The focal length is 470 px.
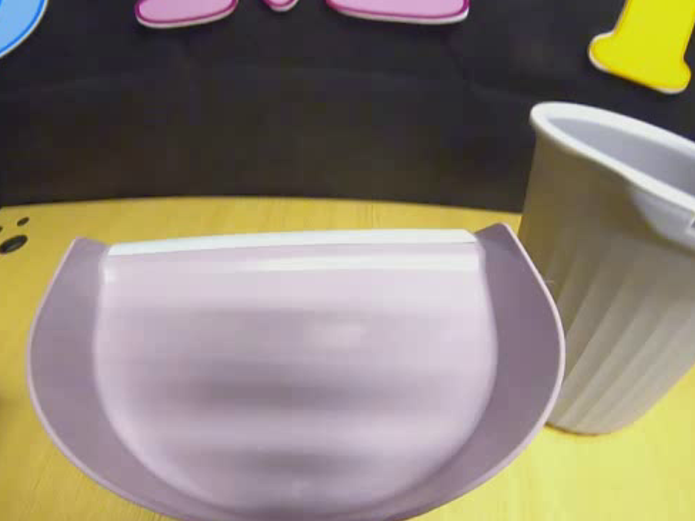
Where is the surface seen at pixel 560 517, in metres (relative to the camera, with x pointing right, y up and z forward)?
(0.159, -0.197, 0.250)

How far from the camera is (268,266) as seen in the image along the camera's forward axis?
183mm

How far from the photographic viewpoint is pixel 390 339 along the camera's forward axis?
17.0 centimetres

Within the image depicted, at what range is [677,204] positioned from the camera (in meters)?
0.17

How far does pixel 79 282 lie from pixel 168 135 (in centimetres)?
42.3

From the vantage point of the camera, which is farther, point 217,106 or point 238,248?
point 217,106

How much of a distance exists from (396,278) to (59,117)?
543mm

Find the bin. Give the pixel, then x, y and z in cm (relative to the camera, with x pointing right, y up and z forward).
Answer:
(645, 276), at (16.3, -0.3, 21.1)

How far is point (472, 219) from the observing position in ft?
2.01

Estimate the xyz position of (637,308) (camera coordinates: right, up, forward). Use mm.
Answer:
(169, -24, 226)

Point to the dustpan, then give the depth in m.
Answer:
(296,376), 0.163 m

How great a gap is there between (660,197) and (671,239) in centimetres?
2.7

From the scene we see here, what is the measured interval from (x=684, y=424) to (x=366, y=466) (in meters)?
0.37

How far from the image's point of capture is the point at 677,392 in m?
0.35

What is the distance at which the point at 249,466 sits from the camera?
14.3 cm

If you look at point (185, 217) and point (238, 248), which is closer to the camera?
point (238, 248)

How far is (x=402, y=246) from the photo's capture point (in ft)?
0.61

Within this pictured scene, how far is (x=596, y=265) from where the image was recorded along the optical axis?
0.23 m

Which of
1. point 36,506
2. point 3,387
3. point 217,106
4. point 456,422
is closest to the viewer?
point 456,422
